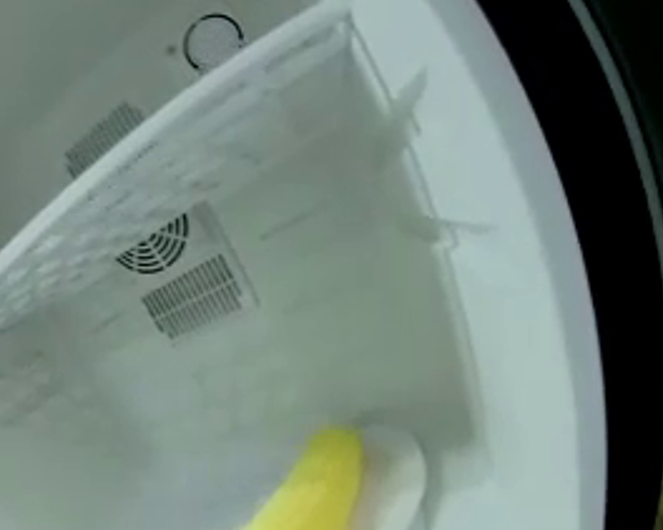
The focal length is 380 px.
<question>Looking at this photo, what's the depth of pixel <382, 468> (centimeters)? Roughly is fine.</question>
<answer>roughly 28 cm</answer>
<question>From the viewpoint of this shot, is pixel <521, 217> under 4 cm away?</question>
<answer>nope</answer>
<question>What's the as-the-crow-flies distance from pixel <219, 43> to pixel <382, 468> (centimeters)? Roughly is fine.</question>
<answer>roughly 34 cm</answer>
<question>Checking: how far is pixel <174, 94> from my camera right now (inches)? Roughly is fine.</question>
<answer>roughly 11 in</answer>
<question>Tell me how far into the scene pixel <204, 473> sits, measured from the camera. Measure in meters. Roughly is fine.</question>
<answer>roughly 0.33 m</answer>
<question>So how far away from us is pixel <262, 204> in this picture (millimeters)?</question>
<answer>roughly 296 mm</answer>
